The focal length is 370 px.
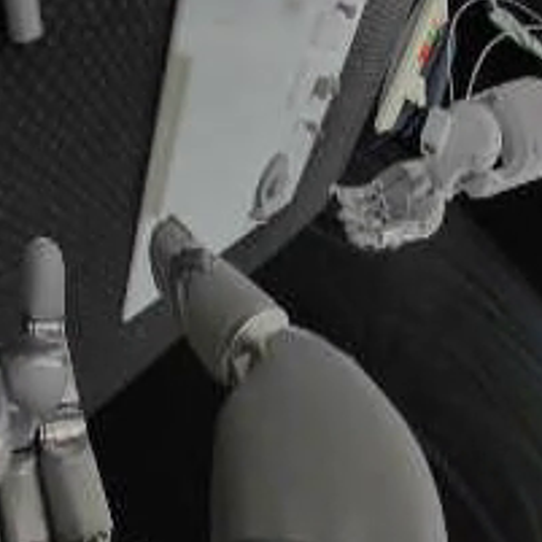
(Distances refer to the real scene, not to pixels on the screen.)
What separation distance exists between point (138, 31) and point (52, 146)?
0.073 meters

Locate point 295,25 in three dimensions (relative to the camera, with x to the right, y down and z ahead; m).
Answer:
(0.035, -0.183, 0.332)

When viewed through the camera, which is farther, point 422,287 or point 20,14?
point 422,287

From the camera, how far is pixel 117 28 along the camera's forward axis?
0.556ft

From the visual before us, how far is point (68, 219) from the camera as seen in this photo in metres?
0.201

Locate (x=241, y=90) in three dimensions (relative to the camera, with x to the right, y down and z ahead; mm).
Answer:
(-18, -123, 307)

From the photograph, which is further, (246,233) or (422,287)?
(422,287)

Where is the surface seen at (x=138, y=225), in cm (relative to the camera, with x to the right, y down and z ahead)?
(-10.1, -3.0, 27.1)

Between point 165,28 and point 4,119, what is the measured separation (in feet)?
0.364

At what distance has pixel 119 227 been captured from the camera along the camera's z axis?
0.255 metres

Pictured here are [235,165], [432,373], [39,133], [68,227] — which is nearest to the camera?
[39,133]

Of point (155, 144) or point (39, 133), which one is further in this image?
point (155, 144)

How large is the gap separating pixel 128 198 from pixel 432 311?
1579mm

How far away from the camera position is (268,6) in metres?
0.279

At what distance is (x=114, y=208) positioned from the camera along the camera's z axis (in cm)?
24.0

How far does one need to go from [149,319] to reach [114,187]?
17.3 cm

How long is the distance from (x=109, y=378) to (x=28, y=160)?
254 millimetres

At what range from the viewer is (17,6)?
10.6 centimetres

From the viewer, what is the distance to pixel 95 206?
0.722 ft

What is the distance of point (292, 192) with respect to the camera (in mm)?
599

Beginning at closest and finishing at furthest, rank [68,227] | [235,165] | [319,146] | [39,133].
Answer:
[39,133], [68,227], [235,165], [319,146]

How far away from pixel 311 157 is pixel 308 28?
0.777ft

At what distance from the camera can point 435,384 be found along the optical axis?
1402 millimetres
